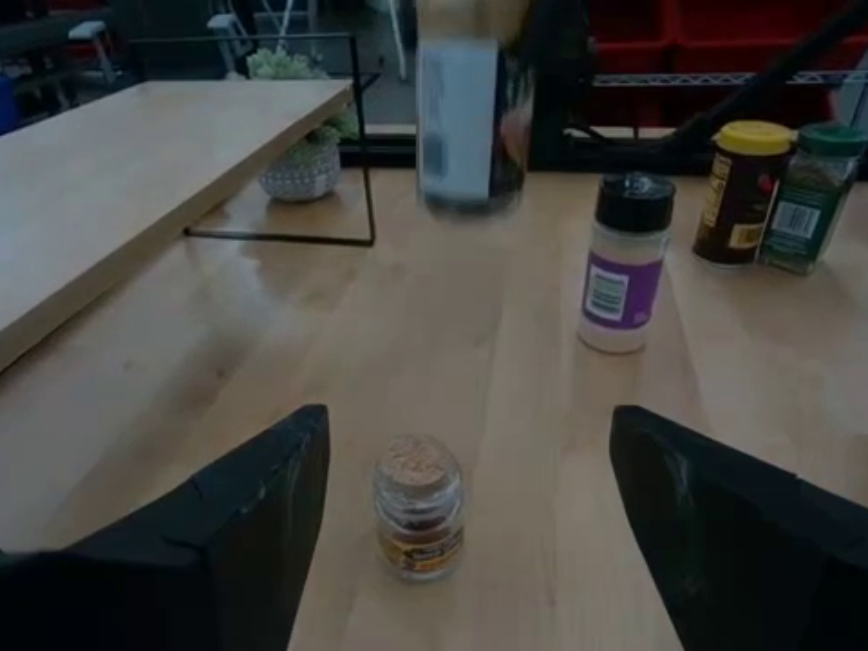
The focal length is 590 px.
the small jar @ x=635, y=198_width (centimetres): 4
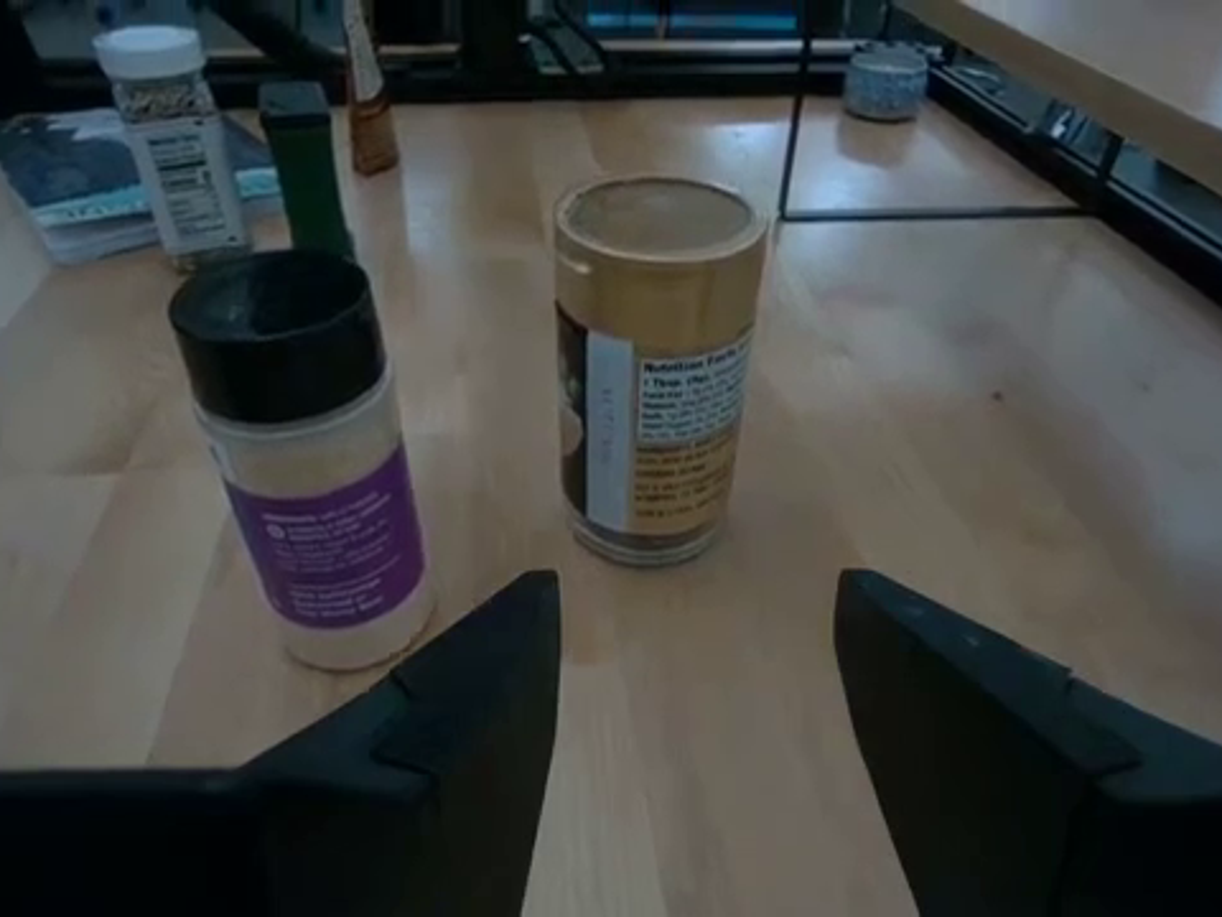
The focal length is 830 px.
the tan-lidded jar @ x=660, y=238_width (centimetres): 5
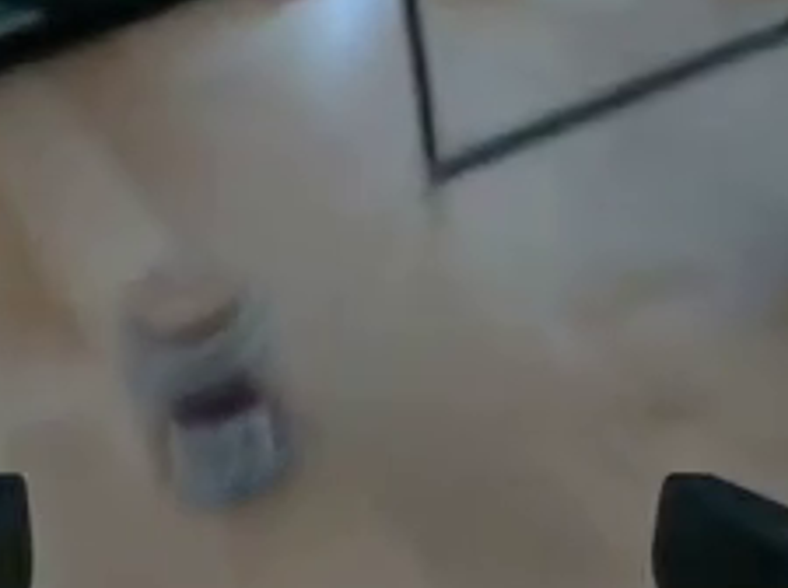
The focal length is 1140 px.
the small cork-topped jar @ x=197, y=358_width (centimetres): 3
